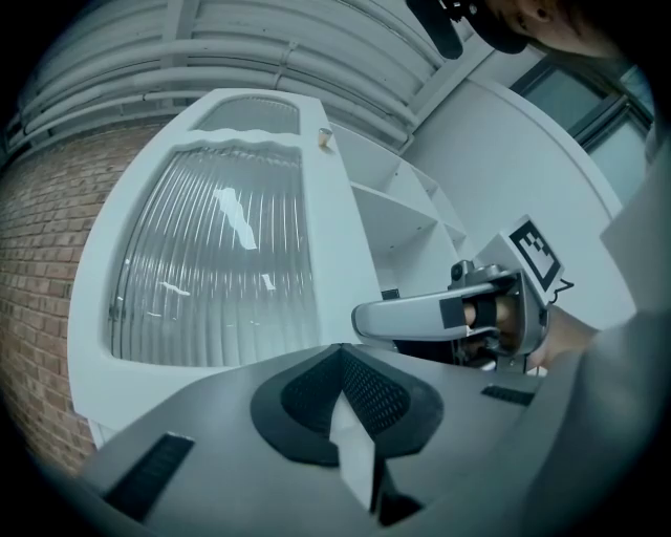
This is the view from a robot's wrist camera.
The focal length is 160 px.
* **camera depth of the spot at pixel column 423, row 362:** 0.070 m
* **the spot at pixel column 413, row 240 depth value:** 0.512 m
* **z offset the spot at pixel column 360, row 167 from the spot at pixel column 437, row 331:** 0.462 m
